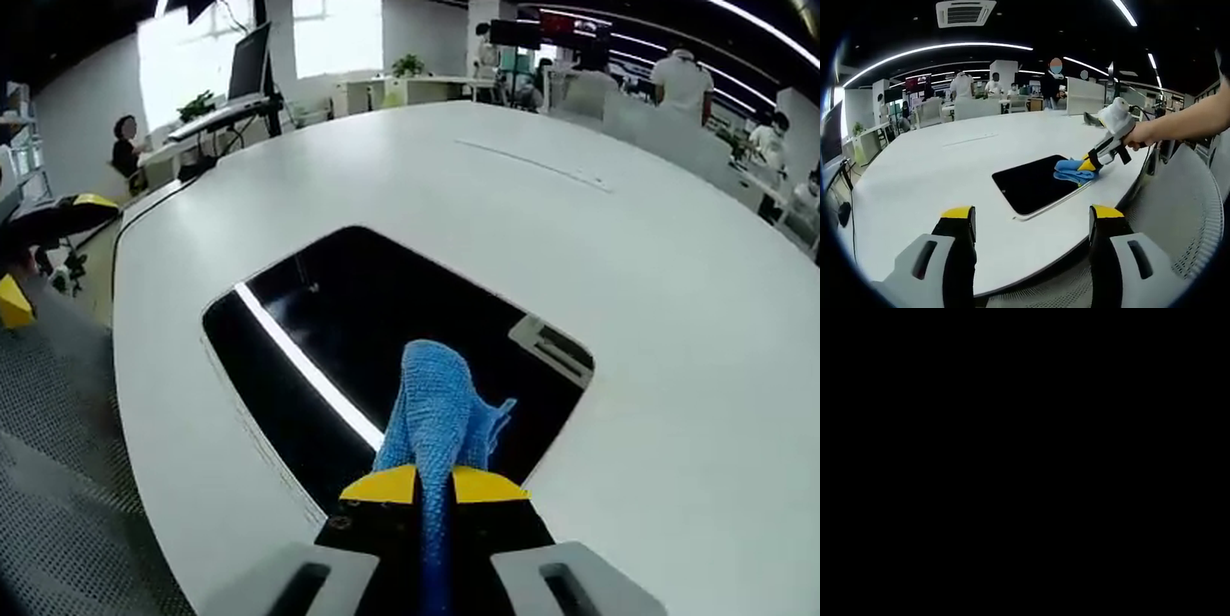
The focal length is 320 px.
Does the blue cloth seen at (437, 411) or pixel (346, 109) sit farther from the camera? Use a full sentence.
Between the blue cloth seen at (437, 411) and pixel (346, 109), the more distant from the lens is pixel (346, 109).
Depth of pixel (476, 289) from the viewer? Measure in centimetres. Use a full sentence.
The distance from the camera to pixel (476, 289) is 20.6 cm.
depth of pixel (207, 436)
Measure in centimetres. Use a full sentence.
In camera coordinates, pixel (207, 436) has a depth of 13.8 cm.
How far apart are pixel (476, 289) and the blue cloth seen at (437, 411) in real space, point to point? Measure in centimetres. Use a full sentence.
The straight-line distance between pixel (476, 289) and the blue cloth seen at (437, 411) is 11.4 cm.
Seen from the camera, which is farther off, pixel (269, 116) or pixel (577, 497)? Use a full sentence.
When pixel (269, 116) and pixel (577, 497) are compared by camera distance, the farther is pixel (269, 116).
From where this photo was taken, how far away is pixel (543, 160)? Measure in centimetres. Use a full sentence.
Measured from the camera, pixel (543, 160) is 45.0 cm away.
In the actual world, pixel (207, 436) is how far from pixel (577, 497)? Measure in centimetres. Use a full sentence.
The 3D distance between pixel (207, 436) and pixel (577, 497) comes to 18.8 cm.
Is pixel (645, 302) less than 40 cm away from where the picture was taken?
yes
